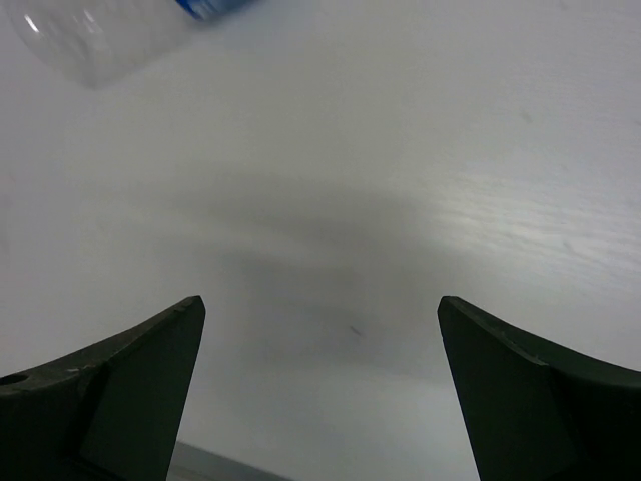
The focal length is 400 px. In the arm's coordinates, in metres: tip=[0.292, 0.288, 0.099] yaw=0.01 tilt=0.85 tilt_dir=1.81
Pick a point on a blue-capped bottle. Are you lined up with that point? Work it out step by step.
Blue-capped bottle: pixel (96, 40)
Going straight down, the gripper lands at: (364, 275)
Gap right in the picture ≈ -0.201 m
Gap up in the picture ≈ 0.175 m
Picture right, in the arm's axes = (cos(yaw), sin(yaw)) = (cos(0.01), sin(0.01)) = (1.000, 0.010)
Picture up, in the arm's axes = (-sin(yaw), cos(yaw)) = (-0.010, 1.000)
Move = gap right × picture right + gap up × picture up = -0.201 × (1.000, 0.010) + 0.175 × (-0.010, 1.000) = (-0.203, 0.173) m
Target = tip + move = (0.292, 0.288) + (-0.203, 0.173) = (0.089, 0.461) m
Distance to move = √((-0.203)² + 0.173²) = 0.267 m
Lined up (within 0.02 m)? 0.267 ≥ 0.02, so no
